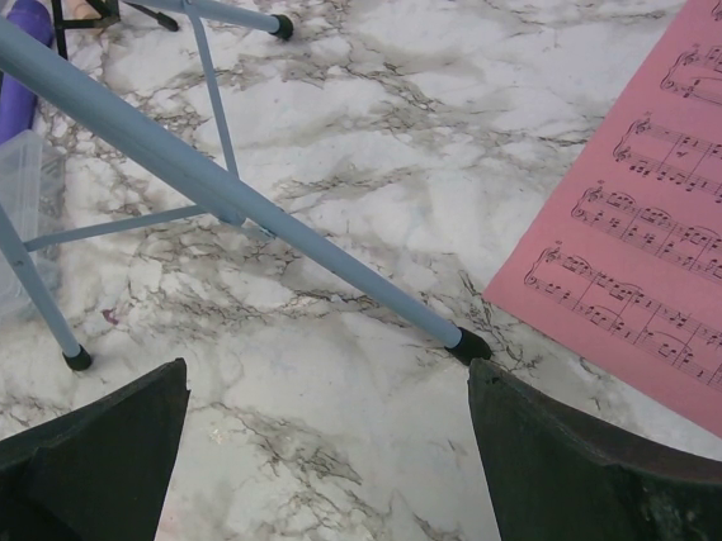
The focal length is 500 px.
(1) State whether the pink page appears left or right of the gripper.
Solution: right
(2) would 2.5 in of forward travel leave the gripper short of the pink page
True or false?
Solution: true
